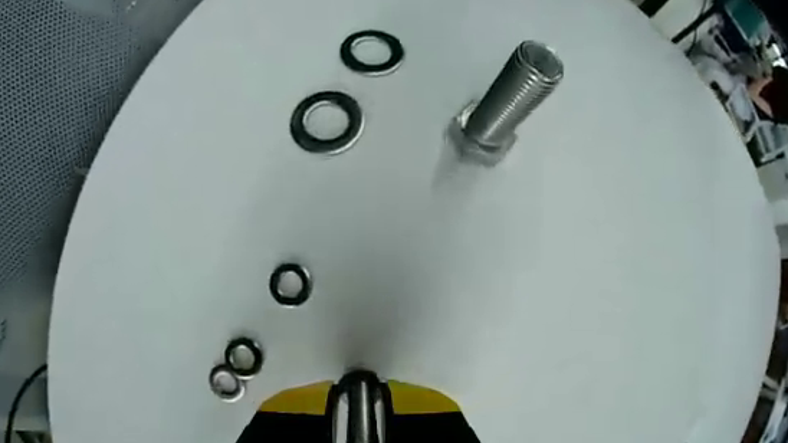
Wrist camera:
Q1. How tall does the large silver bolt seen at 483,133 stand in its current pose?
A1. The large silver bolt seen at 483,133 stands 6.8 cm high.

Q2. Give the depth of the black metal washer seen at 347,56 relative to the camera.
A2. Relative to the camera, the black metal washer seen at 347,56 sits at a depth of 14.2 cm.

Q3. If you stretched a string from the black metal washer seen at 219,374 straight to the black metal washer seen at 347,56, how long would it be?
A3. In the real scene, the black metal washer seen at 219,374 and the black metal washer seen at 347,56 are separated by 17.9 cm, point to point.

